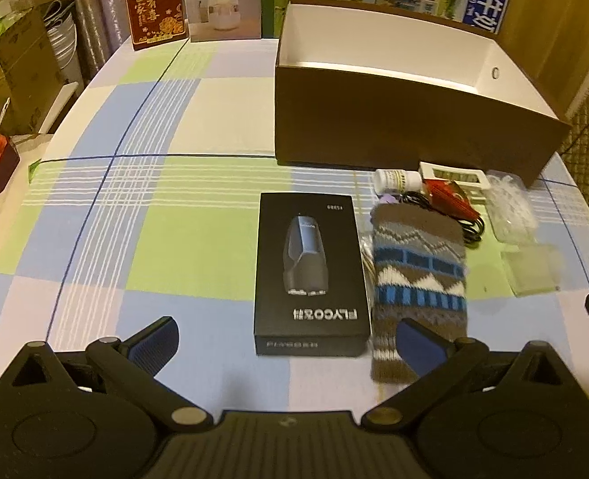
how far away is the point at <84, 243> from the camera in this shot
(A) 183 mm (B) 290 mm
(B)
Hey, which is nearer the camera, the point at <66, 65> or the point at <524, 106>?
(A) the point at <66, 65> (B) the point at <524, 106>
(B)
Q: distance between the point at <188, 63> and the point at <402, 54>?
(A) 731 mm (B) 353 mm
(B)
